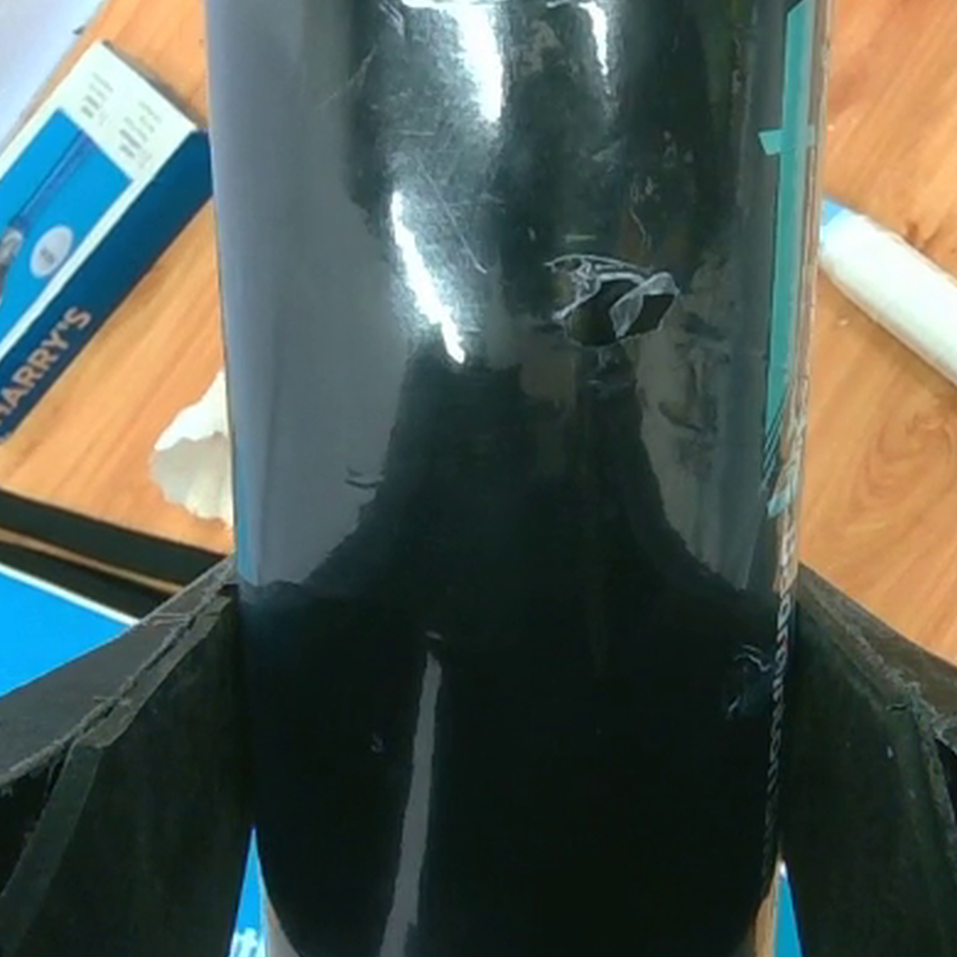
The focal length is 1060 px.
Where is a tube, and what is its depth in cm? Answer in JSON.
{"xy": [516, 30], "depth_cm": 8.3}
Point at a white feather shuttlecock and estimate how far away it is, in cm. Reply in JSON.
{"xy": [190, 455], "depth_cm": 42.3}
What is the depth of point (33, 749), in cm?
8.0
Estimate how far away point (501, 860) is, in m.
0.103
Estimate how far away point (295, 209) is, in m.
0.092
